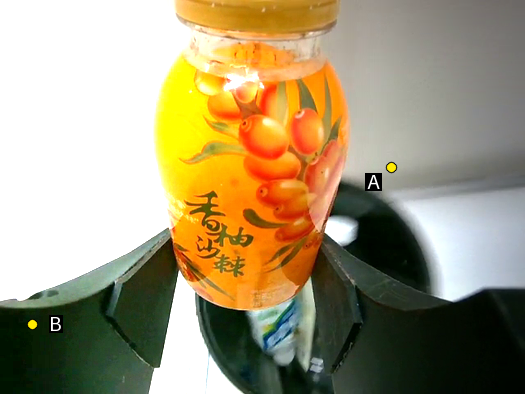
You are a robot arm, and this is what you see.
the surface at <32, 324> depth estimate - 5.4cm
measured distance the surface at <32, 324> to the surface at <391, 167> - 61.1cm
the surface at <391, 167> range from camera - 58.8cm
